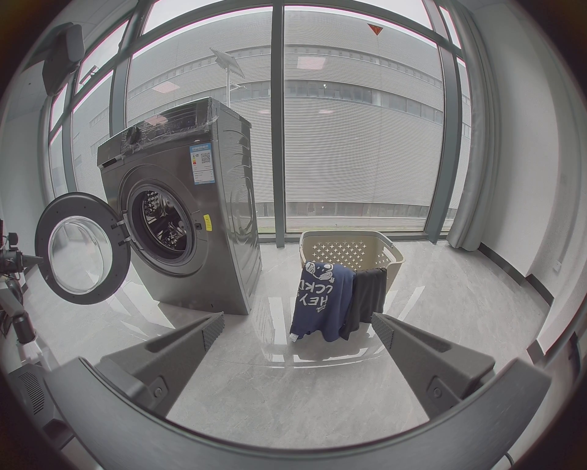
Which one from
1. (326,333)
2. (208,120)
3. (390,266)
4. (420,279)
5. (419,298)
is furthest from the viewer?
(420,279)

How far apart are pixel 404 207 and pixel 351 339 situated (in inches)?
49.42

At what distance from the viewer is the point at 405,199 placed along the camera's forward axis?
1.237 metres

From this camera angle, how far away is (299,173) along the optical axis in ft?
3.740

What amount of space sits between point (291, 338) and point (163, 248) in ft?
2.159

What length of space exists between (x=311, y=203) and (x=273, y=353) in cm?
103.8

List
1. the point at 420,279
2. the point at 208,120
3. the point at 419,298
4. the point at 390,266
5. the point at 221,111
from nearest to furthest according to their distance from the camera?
the point at 208,120, the point at 221,111, the point at 390,266, the point at 419,298, the point at 420,279

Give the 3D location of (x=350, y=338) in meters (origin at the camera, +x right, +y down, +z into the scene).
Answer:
(0.237, 0.435, 0.573)

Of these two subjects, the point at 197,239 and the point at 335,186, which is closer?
the point at 197,239

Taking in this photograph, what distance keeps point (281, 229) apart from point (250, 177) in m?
0.530

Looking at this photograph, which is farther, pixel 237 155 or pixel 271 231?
pixel 271 231

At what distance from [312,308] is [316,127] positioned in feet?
3.687

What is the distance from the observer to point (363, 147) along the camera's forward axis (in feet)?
3.443

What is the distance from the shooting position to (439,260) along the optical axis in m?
1.017

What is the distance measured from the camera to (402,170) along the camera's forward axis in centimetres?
112.1

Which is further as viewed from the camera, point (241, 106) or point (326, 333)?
point (241, 106)

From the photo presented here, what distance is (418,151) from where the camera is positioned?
3.413 ft

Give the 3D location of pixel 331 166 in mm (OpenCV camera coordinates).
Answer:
(281, -508, 1120)

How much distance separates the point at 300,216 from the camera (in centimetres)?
129.9

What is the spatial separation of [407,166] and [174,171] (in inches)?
61.08

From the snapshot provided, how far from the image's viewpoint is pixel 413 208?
4.188 ft

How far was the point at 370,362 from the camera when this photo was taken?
1.534 feet

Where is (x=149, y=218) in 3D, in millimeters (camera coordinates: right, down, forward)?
(-723, -82, 623)
